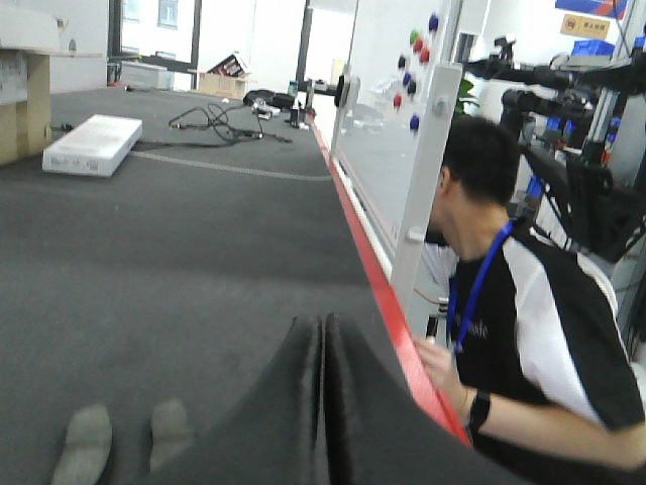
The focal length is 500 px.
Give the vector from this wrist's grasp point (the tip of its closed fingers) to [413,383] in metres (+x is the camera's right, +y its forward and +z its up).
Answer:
(0.097, 0.419, -0.140)

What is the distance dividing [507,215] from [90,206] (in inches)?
31.53

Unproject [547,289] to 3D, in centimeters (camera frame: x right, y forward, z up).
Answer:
(37.3, 83.4, -10.5)

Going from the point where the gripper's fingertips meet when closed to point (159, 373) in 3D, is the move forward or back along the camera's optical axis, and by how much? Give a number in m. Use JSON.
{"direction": "forward", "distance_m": 0.373}

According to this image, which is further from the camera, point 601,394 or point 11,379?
point 601,394

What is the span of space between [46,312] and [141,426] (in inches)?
8.88

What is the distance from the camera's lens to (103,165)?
3.687ft

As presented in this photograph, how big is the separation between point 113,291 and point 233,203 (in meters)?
0.477

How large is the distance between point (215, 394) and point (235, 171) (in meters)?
0.970

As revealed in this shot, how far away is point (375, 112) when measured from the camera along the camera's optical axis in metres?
1.185

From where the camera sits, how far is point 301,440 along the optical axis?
0.223 ft

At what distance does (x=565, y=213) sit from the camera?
4.191 feet

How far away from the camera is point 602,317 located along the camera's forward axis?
78.9 centimetres

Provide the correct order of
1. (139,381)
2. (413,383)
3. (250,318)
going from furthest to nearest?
(250,318) → (413,383) → (139,381)

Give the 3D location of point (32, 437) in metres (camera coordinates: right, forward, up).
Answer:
(-0.231, 0.396, -0.167)

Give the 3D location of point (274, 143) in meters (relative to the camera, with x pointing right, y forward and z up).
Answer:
(-0.191, 1.918, 0.319)

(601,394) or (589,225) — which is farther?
(589,225)

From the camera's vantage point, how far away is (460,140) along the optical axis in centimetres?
96.4

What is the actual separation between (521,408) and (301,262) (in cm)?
42.4

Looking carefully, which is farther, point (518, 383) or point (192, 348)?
point (518, 383)

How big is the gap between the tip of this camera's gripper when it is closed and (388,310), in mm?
593

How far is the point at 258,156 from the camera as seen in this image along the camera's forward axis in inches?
65.18

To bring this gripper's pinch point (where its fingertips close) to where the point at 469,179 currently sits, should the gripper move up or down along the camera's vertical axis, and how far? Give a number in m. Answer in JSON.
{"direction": "up", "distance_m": 0.122}

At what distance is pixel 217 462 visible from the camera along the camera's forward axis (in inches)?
2.44

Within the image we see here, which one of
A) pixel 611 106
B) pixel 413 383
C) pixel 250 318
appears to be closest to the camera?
pixel 413 383

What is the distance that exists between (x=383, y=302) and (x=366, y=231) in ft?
1.112

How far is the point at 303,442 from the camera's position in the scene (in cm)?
6.8
